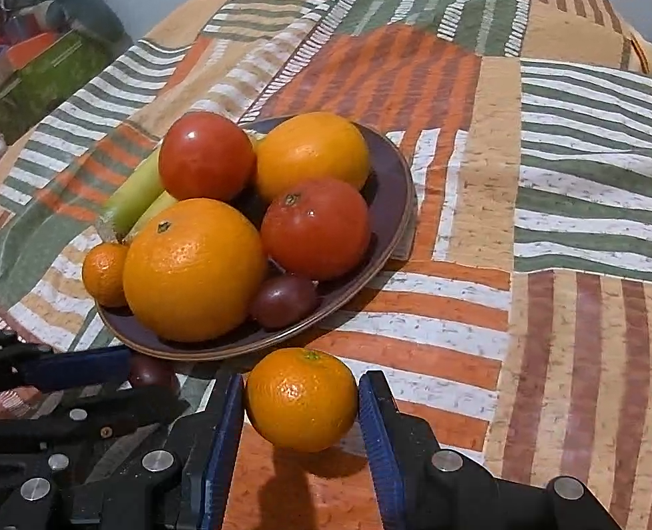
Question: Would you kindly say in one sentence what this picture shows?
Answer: The picture shows a gripper holding a small orange citrus fruit in front of a plate of colourful produce on a striped patchwork cloth.

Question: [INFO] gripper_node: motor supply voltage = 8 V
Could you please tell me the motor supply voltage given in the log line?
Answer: 8 V

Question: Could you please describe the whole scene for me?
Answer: A black gripper with blue pads on its fingers is holding a small orange citrus fruit above a striped patchwork cloth in orange, green, white, tan and brown. Behind it is a dark plate holding orange and red produce, along with something long and pale green. Some blurry items, including something green, are visible in the top left corner.

Question: At what distance from the camera does the plate located at column 396, row 189 appear? (Unit: cm) No need to be exact.
Answer: 21 cm.

Question: Guess how far the bedspread located at column 576, row 309 is from the lens. (Unit: cm) No need to be exact.
Answer: 16 cm.

Question: How far away does the small mandarin located at column 303, row 399 sit from the point where this was shot? (Unit: cm) No need to be exact.
Answer: 11 cm.

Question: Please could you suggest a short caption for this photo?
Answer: Gripper holding a small citrus fruit

